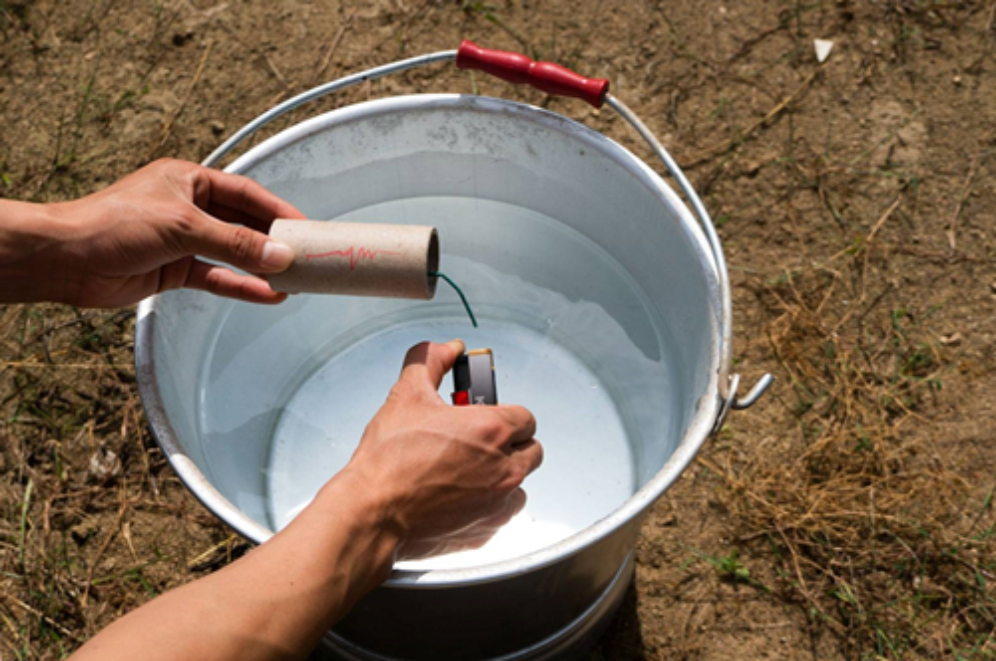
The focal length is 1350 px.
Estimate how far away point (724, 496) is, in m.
0.935
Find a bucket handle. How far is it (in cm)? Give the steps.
Pixel: (558, 88)
Edge pixels: (387, 64), (773, 379)
Apparent size = √((773 - 387)² + (379 - 64)²) = 498 px
Actual size ≈ 29.1 cm
Depth = focal length · actual size / apparent size = 1350 · 29.1 / 498 = 78.9 cm
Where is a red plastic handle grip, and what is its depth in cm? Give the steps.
Pixel: (532, 72)
Edge pixels: (457, 52), (608, 92)
Apparent size = √((608 - 457)² + (92 - 52)²) = 156 px
Actual size ≈ 9.2 cm
Depth = focal length · actual size / apparent size = 1350 · 9.2 / 156 = 79.6 cm
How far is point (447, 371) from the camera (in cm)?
77.3
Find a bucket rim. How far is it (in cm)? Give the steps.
Pixel: (538, 556)
Edge pixels: (144, 401), (718, 301)
Apparent size = √((718 - 144)² + (401 - 301)²) = 583 px
Actual size ≈ 29.6 cm
Depth = focal length · actual size / apparent size = 1350 · 29.6 / 583 = 68.5 cm
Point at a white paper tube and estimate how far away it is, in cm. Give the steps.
Pixel: (357, 259)
Edge pixels: (269, 235), (437, 263)
Apparent size = √((437 - 269)² + (263 - 235)²) = 170 px
Actual size ≈ 9.4 cm
Depth = focal length · actual size / apparent size = 1350 · 9.4 / 170 = 74.6 cm
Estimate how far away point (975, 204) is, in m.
1.047
